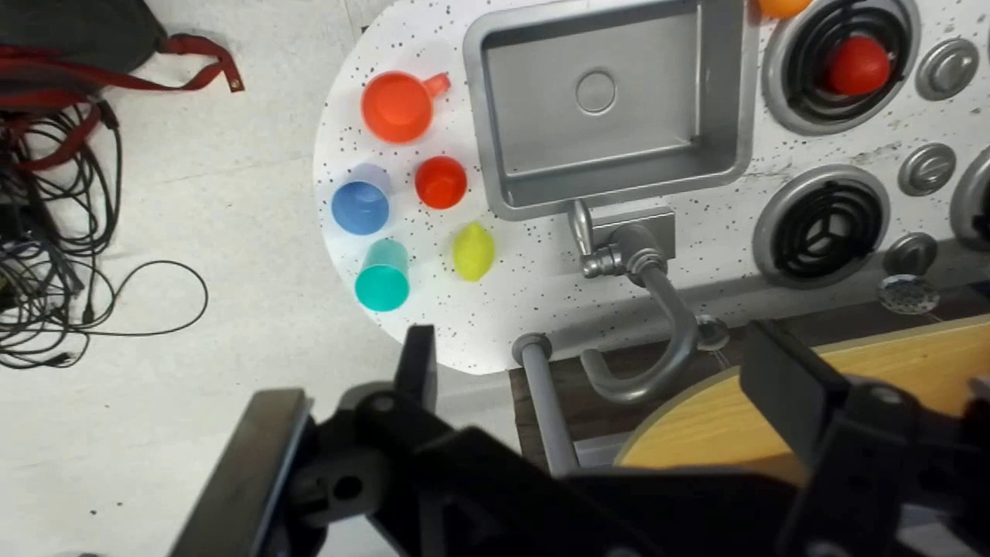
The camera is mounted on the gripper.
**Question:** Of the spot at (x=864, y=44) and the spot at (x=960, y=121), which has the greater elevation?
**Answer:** The spot at (x=864, y=44).

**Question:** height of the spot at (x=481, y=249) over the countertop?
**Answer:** 3.3 centimetres.

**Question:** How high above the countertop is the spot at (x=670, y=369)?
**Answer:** 18.8 centimetres.

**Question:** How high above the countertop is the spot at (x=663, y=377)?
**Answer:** 18.8 centimetres.

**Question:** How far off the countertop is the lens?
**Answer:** 51.2 centimetres.

